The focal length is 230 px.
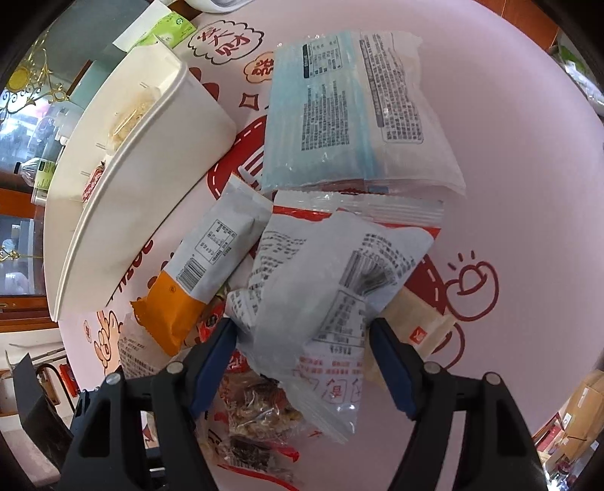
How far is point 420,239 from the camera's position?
9.9cm

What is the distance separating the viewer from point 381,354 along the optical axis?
9.2cm

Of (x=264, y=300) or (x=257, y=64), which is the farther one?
(x=257, y=64)

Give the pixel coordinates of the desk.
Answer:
(509,170)

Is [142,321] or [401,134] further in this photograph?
[142,321]

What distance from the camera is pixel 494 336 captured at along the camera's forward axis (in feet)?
0.366

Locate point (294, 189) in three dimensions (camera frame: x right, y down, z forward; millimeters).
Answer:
(-5, -43, 136)

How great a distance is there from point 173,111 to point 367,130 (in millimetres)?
115

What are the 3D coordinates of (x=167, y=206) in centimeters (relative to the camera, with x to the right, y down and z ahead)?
(-12.0, -4.7, 17.5)

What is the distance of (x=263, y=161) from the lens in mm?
144

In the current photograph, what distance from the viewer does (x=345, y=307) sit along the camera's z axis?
96mm

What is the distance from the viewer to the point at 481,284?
11.7cm

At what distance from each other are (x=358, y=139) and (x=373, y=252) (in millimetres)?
68

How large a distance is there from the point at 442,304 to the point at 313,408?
0.099m

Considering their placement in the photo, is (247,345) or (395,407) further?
(395,407)

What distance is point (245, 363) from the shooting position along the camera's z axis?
130 mm

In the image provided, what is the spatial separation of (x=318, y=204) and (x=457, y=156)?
0.360 feet

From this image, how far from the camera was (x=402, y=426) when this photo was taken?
125 mm
